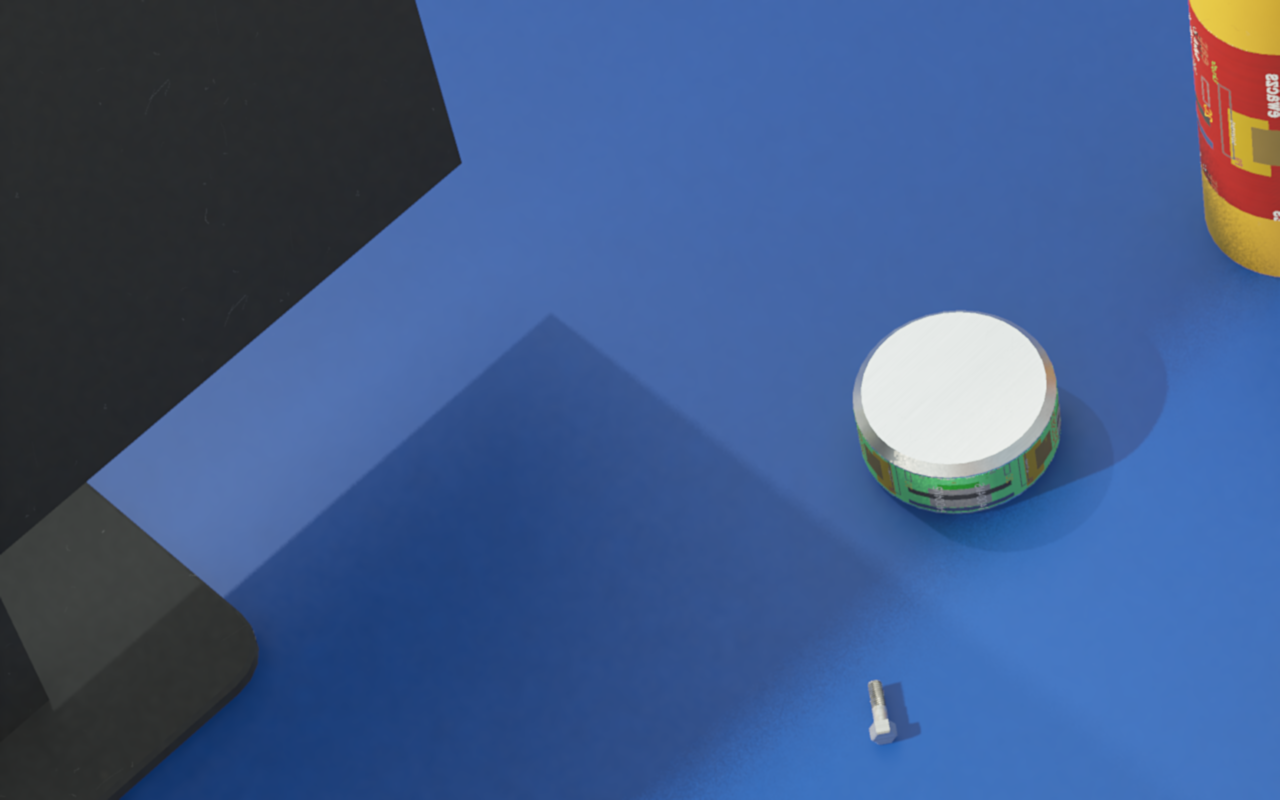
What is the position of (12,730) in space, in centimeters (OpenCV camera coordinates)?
(-26.1, 13.7, 191.1)

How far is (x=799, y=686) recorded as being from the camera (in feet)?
6.167

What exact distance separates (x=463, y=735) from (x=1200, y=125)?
0.399m

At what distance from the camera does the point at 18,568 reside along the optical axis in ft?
6.427

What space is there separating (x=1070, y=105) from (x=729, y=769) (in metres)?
0.362

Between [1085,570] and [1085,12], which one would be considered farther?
[1085,12]

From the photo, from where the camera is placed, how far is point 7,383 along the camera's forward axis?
1.825 meters

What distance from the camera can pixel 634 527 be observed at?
76.26 inches

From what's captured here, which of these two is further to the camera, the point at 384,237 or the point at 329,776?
the point at 384,237

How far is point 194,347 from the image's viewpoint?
1902 mm

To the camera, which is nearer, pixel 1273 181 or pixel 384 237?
pixel 1273 181

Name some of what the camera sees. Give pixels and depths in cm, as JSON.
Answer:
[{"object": "can", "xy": [957, 411], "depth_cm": 190.4}]

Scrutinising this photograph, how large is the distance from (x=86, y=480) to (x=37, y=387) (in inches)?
2.78

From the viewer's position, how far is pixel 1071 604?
6.179ft

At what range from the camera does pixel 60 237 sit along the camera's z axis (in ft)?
5.901

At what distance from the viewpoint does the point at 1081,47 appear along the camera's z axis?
6.729 feet

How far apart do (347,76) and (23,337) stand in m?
0.174

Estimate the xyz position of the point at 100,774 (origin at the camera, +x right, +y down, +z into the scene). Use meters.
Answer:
(-0.222, 0.154, 1.893)
